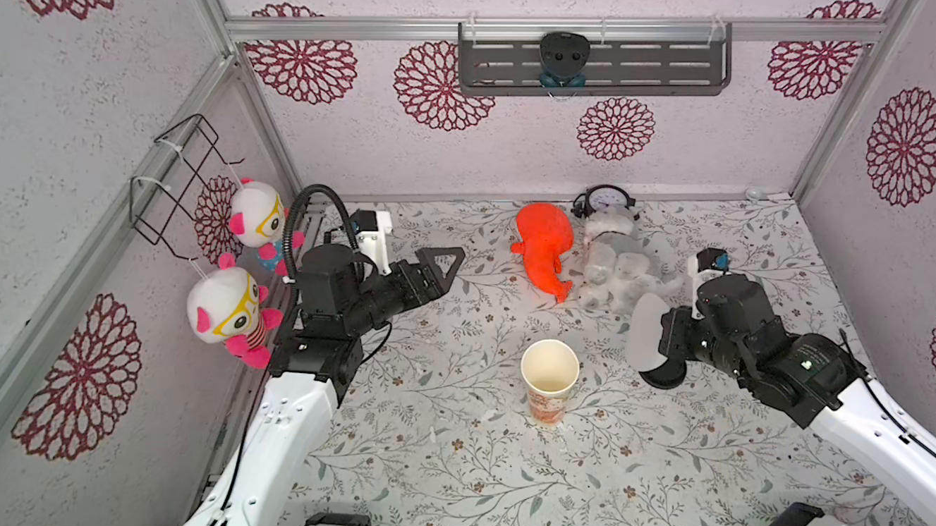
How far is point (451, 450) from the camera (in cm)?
87.1
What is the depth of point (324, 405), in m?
0.541
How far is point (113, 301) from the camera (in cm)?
71.7
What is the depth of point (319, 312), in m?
0.587
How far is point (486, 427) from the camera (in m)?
0.894
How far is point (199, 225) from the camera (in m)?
0.907
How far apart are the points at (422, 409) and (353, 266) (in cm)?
40.5
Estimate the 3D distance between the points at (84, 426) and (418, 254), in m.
0.479
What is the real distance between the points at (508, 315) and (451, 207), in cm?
32.9
